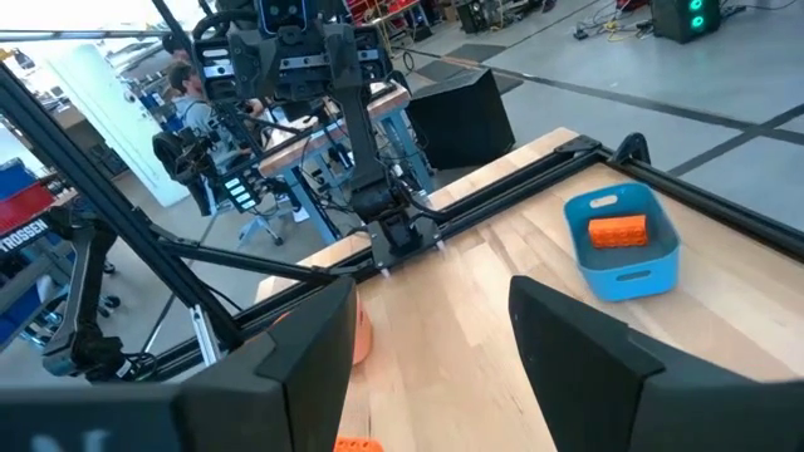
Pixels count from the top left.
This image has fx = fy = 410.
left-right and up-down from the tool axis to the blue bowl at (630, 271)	right 0.227 m / down 0.140 m
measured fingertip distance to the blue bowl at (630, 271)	0.386 m
